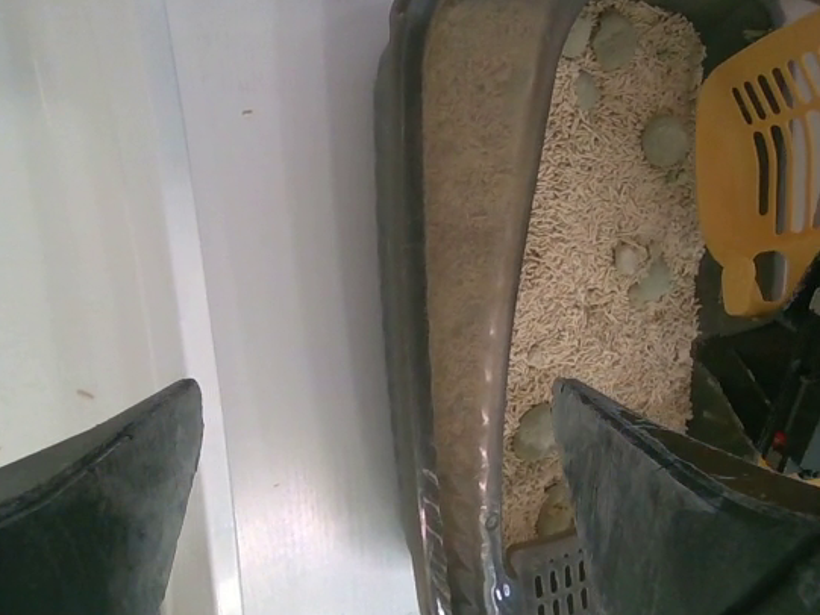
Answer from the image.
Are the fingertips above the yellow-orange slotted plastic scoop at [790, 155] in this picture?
no
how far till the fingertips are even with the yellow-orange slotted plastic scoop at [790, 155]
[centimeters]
15.1 centimeters
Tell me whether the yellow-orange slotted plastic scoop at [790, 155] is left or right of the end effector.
right
